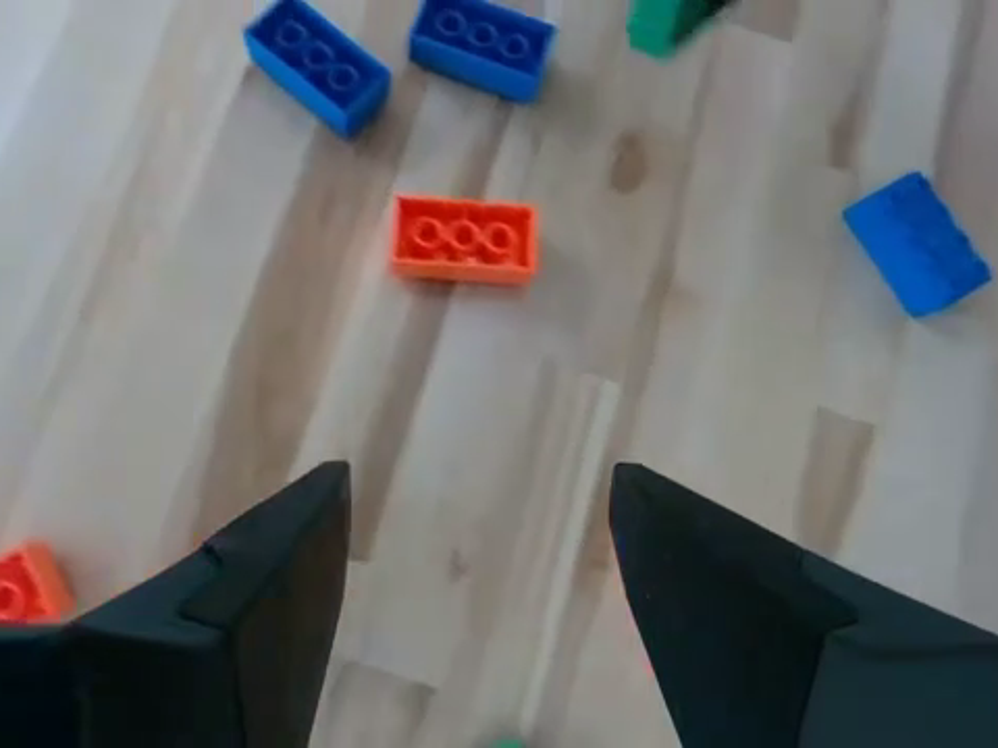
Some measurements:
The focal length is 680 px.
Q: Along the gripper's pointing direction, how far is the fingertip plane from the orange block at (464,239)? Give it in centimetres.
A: 21.2 cm more.
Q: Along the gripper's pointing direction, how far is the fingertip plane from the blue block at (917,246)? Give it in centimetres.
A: 22.2 cm more.
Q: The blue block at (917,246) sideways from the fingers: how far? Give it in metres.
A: Looks like 0.219 m to the right.
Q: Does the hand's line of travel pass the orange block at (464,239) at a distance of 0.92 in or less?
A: yes
